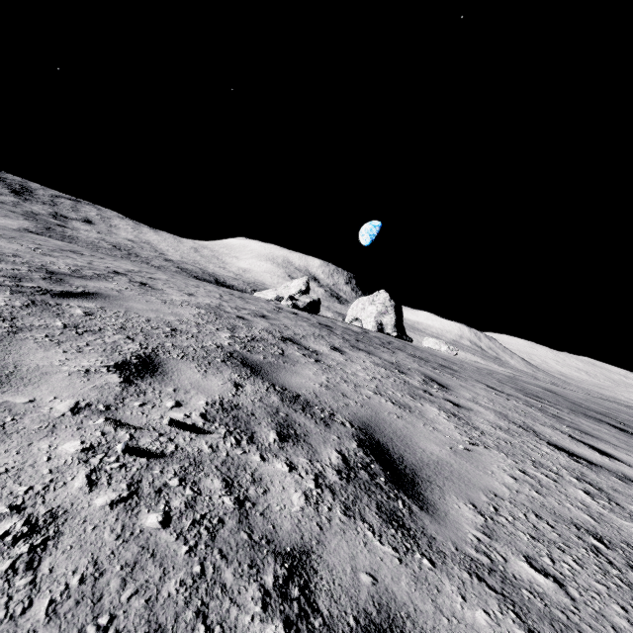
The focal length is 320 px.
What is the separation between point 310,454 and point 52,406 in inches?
55.1

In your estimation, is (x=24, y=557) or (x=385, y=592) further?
(x=385, y=592)

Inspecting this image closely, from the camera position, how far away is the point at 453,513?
5.98 ft

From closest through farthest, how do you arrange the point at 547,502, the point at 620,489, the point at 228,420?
the point at 228,420
the point at 547,502
the point at 620,489

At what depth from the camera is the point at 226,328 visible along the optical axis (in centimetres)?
482

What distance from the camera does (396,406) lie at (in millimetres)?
3584

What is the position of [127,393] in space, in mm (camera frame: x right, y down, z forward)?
(-1176, 476, 1966)

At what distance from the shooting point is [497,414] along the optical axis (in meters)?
4.72

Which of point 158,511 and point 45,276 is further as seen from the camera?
point 45,276

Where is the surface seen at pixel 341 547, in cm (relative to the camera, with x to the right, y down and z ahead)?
(10, 95, 130)

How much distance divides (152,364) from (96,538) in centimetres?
168

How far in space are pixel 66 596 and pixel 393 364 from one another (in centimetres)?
599

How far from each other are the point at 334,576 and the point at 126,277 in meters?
7.99

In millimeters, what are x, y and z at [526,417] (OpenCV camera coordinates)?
(3406, 1643, 5129)

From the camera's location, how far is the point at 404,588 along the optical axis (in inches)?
47.4

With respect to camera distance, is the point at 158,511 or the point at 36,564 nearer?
the point at 36,564

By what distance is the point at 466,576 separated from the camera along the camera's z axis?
1374mm

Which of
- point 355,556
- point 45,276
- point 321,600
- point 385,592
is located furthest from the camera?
point 45,276

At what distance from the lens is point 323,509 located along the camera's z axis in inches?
58.9

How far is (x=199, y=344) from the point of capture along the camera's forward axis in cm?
351

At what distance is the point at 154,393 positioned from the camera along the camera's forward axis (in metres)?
2.08

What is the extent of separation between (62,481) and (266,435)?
3.44ft

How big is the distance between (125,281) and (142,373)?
534 centimetres
